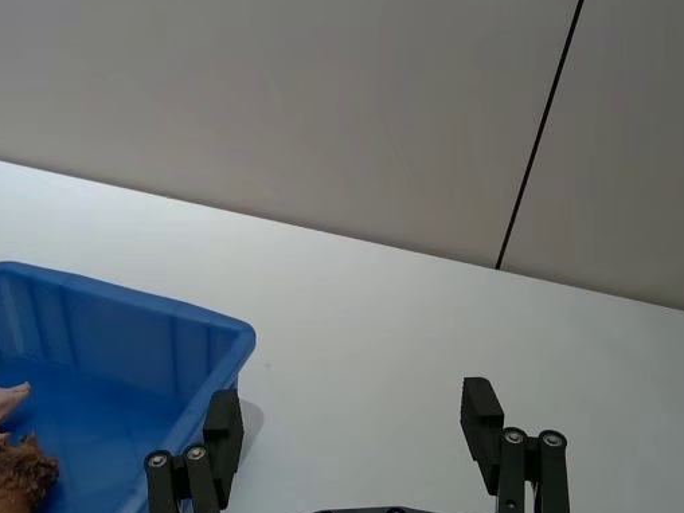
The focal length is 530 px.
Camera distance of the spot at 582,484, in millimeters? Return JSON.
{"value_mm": 331}
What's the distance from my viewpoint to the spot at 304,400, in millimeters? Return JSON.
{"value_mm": 361}
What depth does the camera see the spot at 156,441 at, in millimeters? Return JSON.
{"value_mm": 312}
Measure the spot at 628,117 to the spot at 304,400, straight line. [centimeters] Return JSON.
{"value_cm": 36.2}
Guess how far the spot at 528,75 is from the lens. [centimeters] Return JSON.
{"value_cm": 45.9}
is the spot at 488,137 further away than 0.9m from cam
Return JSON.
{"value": false}
